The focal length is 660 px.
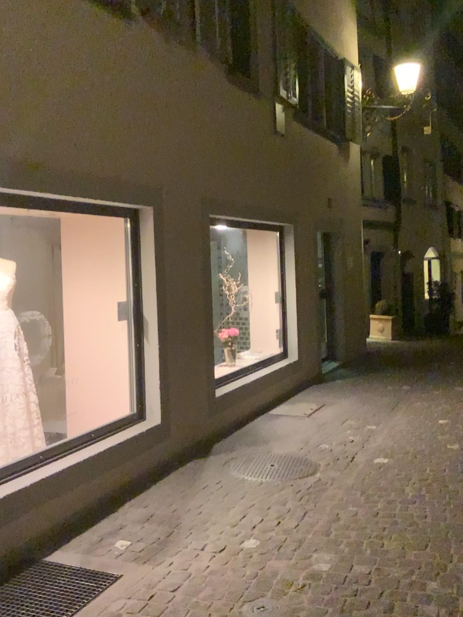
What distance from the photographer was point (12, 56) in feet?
12.1

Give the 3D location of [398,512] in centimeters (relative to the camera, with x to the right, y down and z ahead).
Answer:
(101, 124, 403)

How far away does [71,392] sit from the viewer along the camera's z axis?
4.66 m

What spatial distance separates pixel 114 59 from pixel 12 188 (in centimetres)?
147

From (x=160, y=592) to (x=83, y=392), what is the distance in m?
1.79

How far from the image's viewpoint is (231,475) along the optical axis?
4.94 m

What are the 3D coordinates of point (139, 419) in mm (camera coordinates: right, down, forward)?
(-695, 838, 5052)

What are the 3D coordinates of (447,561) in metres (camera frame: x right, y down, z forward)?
(1.09, 1.27, 3.36)

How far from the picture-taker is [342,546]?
11.9ft

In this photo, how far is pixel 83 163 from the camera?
4.30 metres

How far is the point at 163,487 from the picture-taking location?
470 centimetres

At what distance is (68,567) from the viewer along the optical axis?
141 inches

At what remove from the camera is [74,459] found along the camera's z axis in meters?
4.29

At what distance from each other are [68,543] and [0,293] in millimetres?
1830

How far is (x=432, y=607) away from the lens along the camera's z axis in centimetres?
296
